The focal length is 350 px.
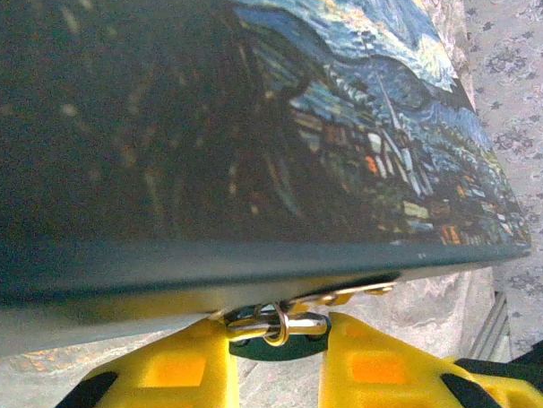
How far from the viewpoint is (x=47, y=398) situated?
4.58 inches

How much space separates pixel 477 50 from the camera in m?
0.528

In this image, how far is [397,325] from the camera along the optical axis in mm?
299

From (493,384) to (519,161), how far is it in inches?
20.11

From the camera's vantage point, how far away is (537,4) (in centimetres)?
47.2

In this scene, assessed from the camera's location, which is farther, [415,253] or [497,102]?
[497,102]

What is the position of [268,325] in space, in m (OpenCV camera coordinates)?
(-0.001, 0.027, 0.079)

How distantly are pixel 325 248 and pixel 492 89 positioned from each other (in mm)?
602

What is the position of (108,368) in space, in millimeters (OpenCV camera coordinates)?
(-30, 31, 65)

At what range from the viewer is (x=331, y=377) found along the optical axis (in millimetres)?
62

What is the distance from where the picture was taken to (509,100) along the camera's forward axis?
517 millimetres

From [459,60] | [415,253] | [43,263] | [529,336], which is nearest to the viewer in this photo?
[43,263]

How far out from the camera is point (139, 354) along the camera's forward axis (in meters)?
0.070

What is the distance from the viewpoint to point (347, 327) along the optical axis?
8.1 centimetres

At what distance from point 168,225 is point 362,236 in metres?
0.035

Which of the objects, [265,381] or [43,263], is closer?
[43,263]

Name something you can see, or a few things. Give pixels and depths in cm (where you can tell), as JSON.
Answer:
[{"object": "padlock", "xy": [277, 350]}, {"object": "thin metal shackle", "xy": [272, 323], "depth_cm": 7.9}, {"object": "box", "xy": [250, 124]}]

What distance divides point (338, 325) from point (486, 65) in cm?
59.0
